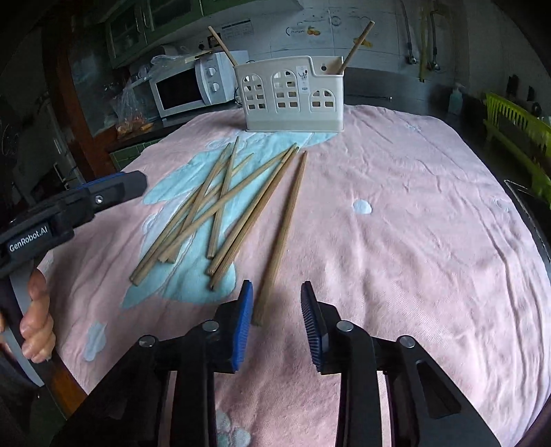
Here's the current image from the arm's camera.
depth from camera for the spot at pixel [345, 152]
27.6 centimeters
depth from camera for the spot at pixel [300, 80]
28.3 centimeters
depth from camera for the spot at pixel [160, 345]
6.8 centimeters
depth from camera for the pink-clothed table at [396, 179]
21.9 centimeters
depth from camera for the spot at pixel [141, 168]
36.7 centimeters
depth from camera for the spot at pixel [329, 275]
14.9 centimeters
